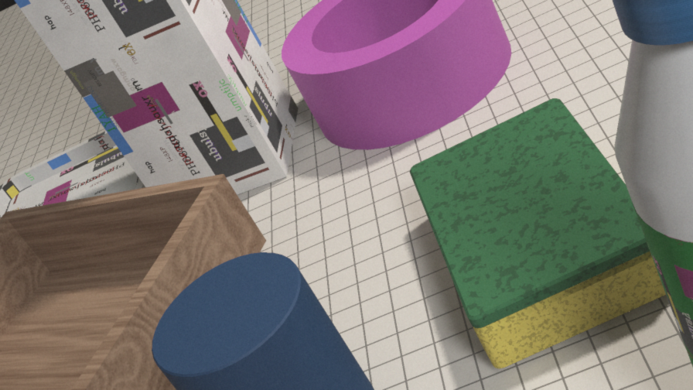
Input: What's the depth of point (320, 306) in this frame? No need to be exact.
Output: Approx. 33 cm.
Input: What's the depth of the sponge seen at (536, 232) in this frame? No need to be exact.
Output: Approx. 35 cm.
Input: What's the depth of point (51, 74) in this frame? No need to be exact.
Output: Approx. 83 cm.
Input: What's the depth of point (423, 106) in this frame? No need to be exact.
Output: Approx. 48 cm.
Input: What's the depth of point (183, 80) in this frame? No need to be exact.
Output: Approx. 48 cm.
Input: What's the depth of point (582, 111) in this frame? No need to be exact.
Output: Approx. 44 cm.
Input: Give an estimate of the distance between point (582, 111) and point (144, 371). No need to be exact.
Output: Approx. 22 cm.
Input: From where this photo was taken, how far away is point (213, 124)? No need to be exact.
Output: Approx. 50 cm.
